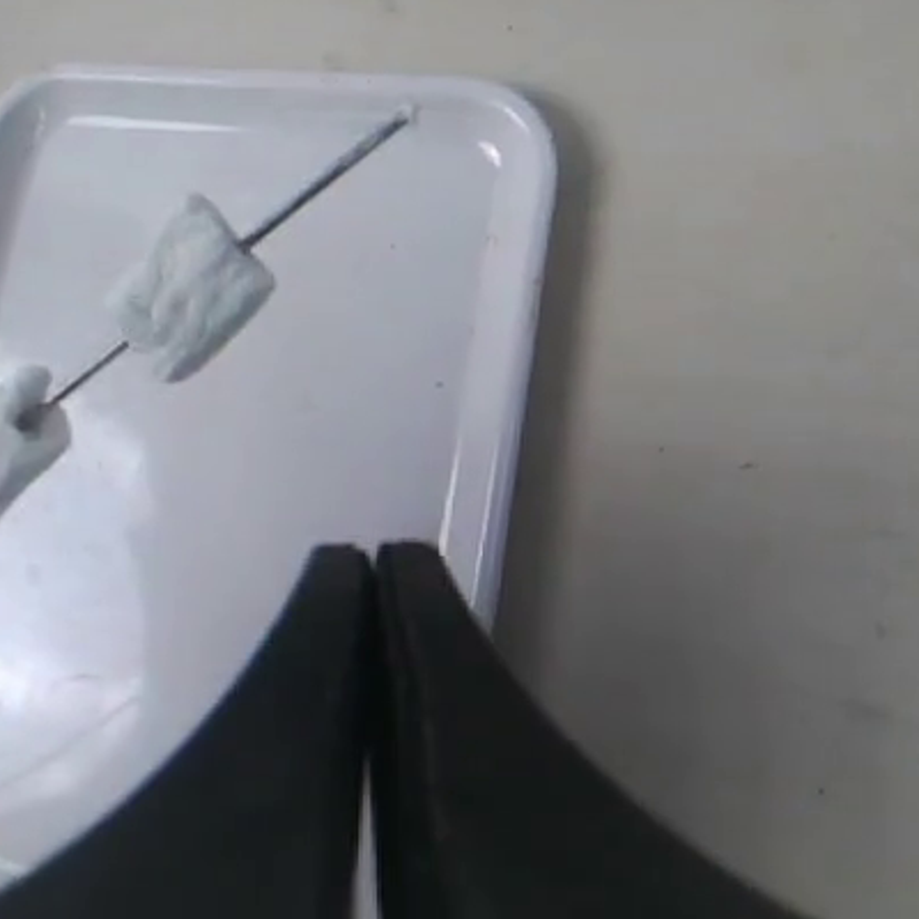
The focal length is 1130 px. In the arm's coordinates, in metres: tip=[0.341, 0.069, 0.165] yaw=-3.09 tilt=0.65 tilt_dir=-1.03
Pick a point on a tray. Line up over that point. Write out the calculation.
Tray: at (44, 653)
Spot straight below the gripper: (603, 595)
Offset right in the image ≈ -0.161 m
Offset up in the image ≈ -0.020 m
Image right, in the arm's axes = (cos(yaw), sin(yaw)) = (cos(-3.09), sin(-3.09)) = (-0.999, -0.052)
Image up, in the arm's axes = (-sin(yaw), cos(yaw)) = (0.052, -0.999)
Move = offset right · image right + offset up · image up = -0.161 · (-0.999, -0.052) + (-0.020) · (0.052, -0.999) = (0.160, 0.028) m
Goal = tip + move = (0.341, 0.069) + (0.160, 0.028) = (0.501, 0.097) m
Distance to move = √(0.160² + 0.028²) = 0.162 m
Lined up to begin with (within 0.02 m)? 0.162 ≥ 0.02, so no
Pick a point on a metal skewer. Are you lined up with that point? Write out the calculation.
Metal skewer: at (400, 118)
Spot straight below the gripper: (603, 595)
Offset right in the image ≈ -0.058 m
Offset up in the image ≈ 0.138 m
Image right, in the arm's axes = (cos(yaw), sin(yaw)) = (cos(-3.09), sin(-3.09)) = (-0.999, -0.052)
Image up, in the arm's axes = (-sin(yaw), cos(yaw)) = (0.052, -0.999)
Move = offset right · image right + offset up · image up = -0.058 · (-0.999, -0.052) + 0.138 · (0.052, -0.999) = (0.065, -0.135) m
Goal = tip + move = (0.341, 0.069) + (0.065, -0.135) = (0.406, -0.066) m
Distance to move = √(0.065² + (-0.135)²) = 0.150 m
Lined up (within 0.02 m)? 0.150 ≥ 0.02, so no
